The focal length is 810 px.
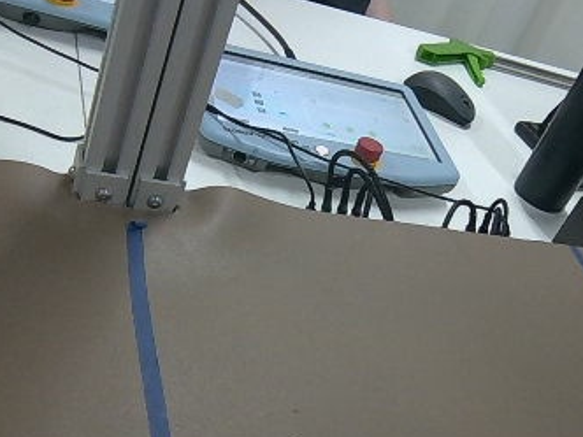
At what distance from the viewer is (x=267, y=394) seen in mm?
459

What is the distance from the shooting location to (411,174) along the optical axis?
0.880 meters

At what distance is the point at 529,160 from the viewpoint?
99.4 cm

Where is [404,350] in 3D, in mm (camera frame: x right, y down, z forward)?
(74, 87, 529)

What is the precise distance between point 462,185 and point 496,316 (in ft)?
1.316

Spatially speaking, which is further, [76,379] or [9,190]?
[9,190]

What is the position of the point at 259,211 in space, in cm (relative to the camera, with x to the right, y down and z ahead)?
(-2.3, -0.5, 59.5)

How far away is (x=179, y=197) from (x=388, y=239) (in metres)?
0.170

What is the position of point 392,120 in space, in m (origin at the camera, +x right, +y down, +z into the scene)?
(0.120, -0.117, 0.972)

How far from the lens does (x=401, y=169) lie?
0.883 metres

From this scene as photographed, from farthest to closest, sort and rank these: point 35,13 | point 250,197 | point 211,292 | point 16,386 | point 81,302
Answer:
point 35,13
point 250,197
point 211,292
point 81,302
point 16,386

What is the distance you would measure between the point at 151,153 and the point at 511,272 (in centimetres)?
30.5

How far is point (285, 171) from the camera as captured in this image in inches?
33.79

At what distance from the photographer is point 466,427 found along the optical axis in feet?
1.608

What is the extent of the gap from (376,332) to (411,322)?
0.111ft

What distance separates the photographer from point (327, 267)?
572 millimetres

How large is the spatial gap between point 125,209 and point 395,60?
29.78 inches

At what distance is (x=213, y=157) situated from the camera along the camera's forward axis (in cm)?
83.1

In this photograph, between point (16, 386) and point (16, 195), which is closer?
point (16, 386)

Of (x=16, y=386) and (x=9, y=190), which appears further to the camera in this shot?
(x=9, y=190)

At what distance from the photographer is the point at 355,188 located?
0.808 meters

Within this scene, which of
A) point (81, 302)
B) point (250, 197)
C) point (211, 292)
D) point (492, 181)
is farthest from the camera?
point (492, 181)

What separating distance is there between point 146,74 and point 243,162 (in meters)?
0.342
